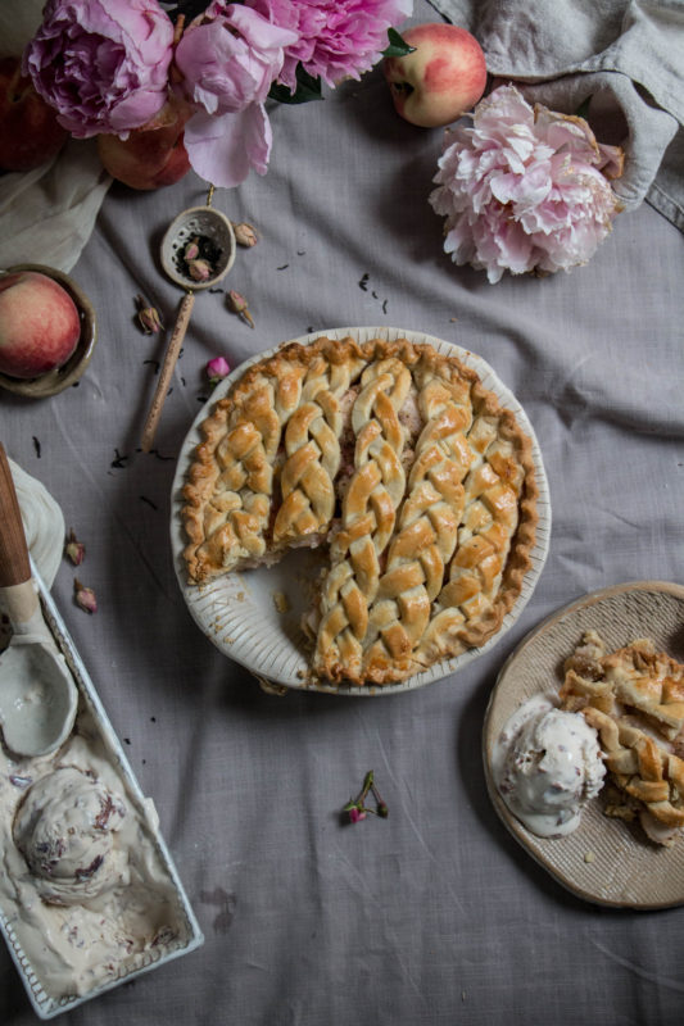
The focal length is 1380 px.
Prompt: Give me the direct distance from the peach at (x=436, y=75) to the white ceramic pie dish at (x=297, y=573). Measure in inches.
Response: 13.8 inches

Prompt: How far is the white ceramic pie dish at (x=297, y=573) from where the picture was taken, in inches?
Response: 37.2 inches

Prompt: Can you tell how far the scoop of ice cream at (x=547, y=767) is from the camera, in inches?
Response: 35.4 inches

